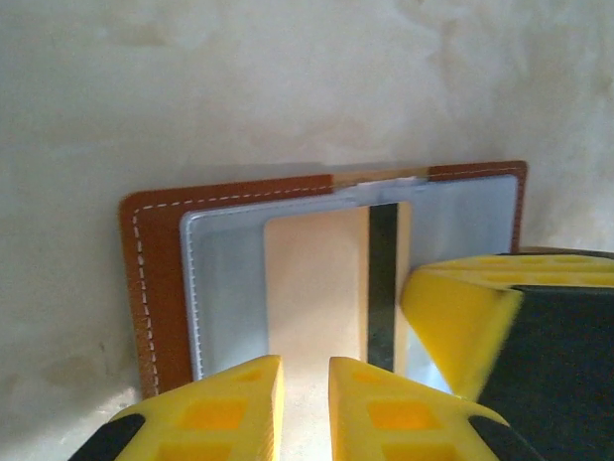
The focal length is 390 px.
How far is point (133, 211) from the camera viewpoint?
0.283ft

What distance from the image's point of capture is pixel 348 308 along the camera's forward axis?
124 millimetres

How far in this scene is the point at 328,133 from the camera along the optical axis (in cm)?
11.5

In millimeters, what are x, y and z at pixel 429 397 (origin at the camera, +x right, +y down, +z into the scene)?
(22, 30, 70)

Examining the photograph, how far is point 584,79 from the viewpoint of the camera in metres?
0.195

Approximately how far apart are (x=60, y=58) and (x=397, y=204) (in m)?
0.098

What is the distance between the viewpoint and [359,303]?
126mm

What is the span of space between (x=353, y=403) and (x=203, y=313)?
0.047 meters

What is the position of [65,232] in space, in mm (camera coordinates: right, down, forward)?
(-51, 1, 82)

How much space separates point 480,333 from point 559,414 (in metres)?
0.026

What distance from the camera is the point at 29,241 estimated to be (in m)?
0.079

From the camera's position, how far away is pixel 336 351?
12.5 centimetres

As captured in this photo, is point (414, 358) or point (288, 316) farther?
point (414, 358)

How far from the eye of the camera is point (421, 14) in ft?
0.416

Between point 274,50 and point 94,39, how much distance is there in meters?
0.042

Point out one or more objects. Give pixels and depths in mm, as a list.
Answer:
- worktop (291, 80): 105 mm
- card holder (156, 290): 91 mm

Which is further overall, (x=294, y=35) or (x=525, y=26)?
(x=525, y=26)

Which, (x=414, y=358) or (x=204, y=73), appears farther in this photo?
(x=414, y=358)
